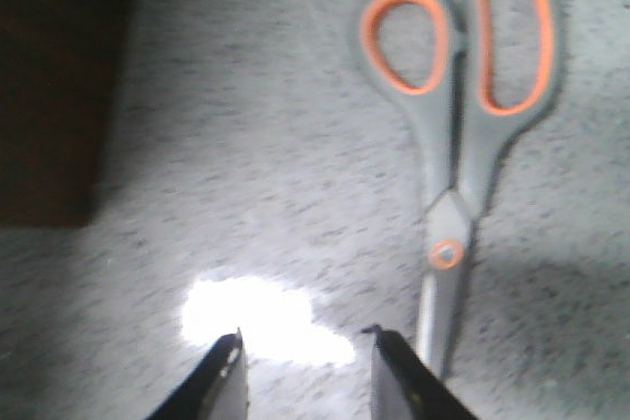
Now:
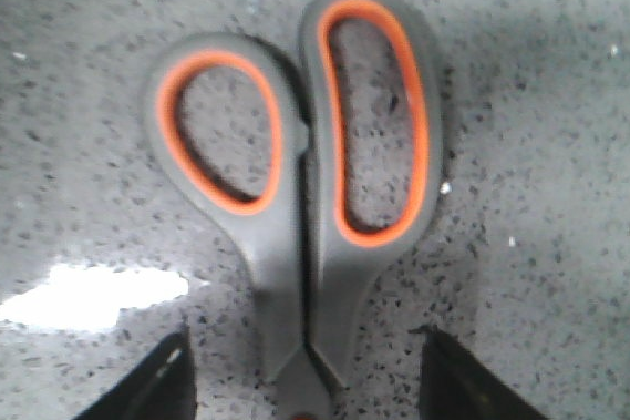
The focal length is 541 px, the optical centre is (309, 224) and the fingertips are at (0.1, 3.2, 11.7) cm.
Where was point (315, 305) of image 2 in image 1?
[461, 157]
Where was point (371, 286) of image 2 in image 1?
[503, 144]
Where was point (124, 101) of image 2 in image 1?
[340, 30]
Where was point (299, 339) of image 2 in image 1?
[447, 182]
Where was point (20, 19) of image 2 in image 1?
out of view
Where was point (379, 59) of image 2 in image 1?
out of view
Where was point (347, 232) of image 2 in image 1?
[486, 105]
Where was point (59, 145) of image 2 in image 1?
[297, 60]
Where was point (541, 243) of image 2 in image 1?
out of view
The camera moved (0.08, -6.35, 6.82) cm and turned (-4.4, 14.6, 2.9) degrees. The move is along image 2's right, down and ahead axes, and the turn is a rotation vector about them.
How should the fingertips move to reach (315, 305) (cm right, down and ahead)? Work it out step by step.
In image 1: (461, 157)
Lens distortion: small
Without the rotation = (461, 157) rotated by (4.4, -14.6, -2.9) degrees = (316, 113)
Parallax in y = 113 - 305 = -192 px
Pixels from centre = 113 - 224 = -111 px
Depth = (focal length * move down - pixels from centre * move ahead) / parallax = (541 * (-6.35) - (-111) * 6.82) / (-192) = (-3435.35 - (-757.02)) / (-192) = -2678.33 / (-192) = 13.9 cm
Right of the camera = (x - centre x) * depth / focal length = (315 - 309) * 13.9 / 541 = 0.2 cm
Down from the camera = (y - centre y) * depth / focal length = (305 - 224) * 13.9 / 541 = 2.1 cm
Offset = (right, down, depth) - fingertips = (0.2, 2.1, 13.9) - (0.1, 3.2, 11.7) = (0.1, -1.1, 2.2) cm
If I closed now, would that point be between the fingertips? no
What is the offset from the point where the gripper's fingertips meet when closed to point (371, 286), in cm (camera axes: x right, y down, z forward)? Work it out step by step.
In image 1: (503, 144)
Lens distortion: small
Without the rotation = (503, 144) rotated by (4.4, -14.6, -2.9) degrees = (354, 100)
Parallax in y = 100 - 286 = -186 px
Pixels from centre = 100 - 224 = -124 px
Depth = (focal length * move down - pixels from centre * move ahead) / parallax = (541 * (-6.35) - (-124) * 6.82) / (-186) = (-3435.35 - (-845.68)) / (-186) = -2589.67 / (-186) = 13.9 cm
Right of the camera = (x - centre x) * depth / focal length = (371 - 309) * 13.9 / 541 = 1.6 cm
Down from the camera = (y - centre y) * depth / focal length = (286 - 224) * 13.9 / 541 = 1.6 cm
Offset = (right, down, depth) - fingertips = (1.6, 1.6, 13.9) - (0.1, 3.2, 11.7) = (1.5, -1.6, 2.2) cm
If I closed now, would that point be between the fingertips? no
